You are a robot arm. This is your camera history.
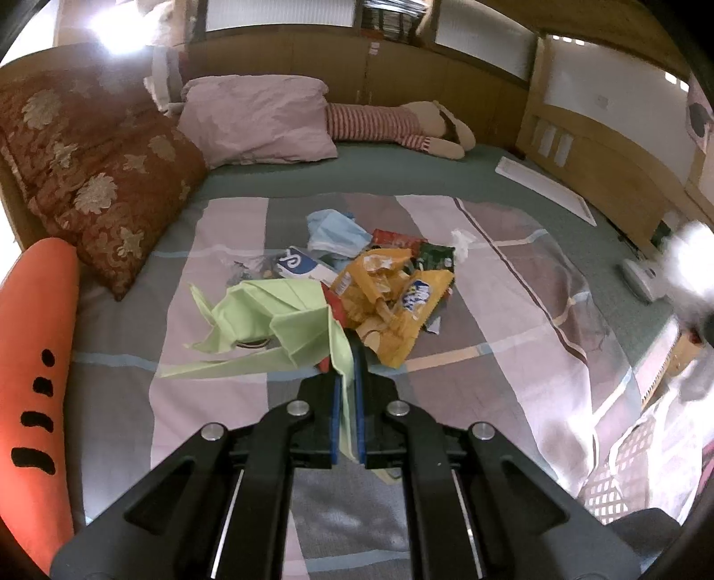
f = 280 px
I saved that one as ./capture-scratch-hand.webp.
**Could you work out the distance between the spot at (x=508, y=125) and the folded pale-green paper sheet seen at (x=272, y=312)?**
About 185.0 cm apart.

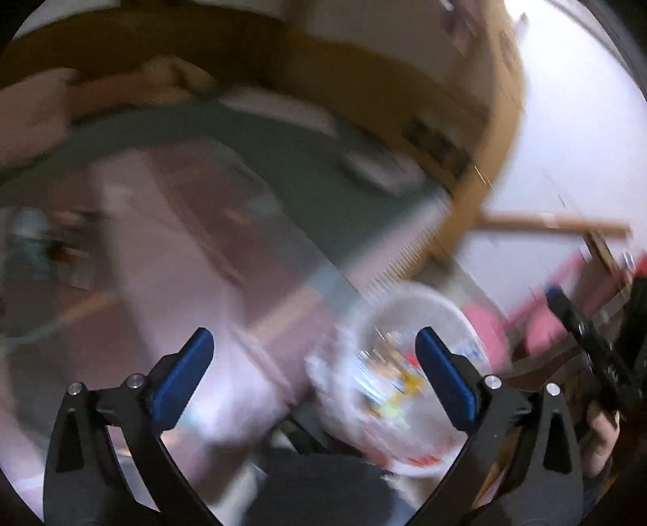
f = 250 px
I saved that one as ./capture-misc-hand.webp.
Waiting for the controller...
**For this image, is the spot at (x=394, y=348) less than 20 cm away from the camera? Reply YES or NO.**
NO

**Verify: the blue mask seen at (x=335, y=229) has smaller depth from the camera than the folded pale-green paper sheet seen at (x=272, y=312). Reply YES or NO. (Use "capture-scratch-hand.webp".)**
NO

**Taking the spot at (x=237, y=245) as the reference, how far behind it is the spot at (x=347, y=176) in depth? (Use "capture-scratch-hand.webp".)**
24.1 cm behind.

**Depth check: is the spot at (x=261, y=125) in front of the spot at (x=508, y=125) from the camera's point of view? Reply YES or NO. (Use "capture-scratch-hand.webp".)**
YES

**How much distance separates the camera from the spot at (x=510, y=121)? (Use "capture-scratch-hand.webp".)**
Around 123.9 cm.

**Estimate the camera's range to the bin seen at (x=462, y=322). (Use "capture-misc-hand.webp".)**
Maybe 36.1 cm.

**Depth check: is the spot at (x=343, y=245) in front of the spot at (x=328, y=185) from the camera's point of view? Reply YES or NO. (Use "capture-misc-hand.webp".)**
YES

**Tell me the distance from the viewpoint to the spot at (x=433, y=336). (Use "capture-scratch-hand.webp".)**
32.1 cm, roughly.

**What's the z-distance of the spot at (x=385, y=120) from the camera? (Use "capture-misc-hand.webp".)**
107.8 cm.

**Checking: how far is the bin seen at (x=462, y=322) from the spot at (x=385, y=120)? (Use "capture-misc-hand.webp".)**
Best guess: 109.0 cm.

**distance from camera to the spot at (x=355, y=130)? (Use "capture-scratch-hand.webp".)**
86.8 cm, roughly.

